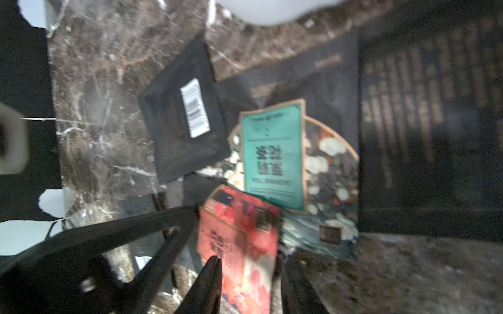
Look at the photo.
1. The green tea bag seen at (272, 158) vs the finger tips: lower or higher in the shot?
higher
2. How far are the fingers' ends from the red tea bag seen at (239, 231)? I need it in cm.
1.8 cm
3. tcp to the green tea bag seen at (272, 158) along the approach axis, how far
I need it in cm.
2.1 cm
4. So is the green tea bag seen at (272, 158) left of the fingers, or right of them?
right
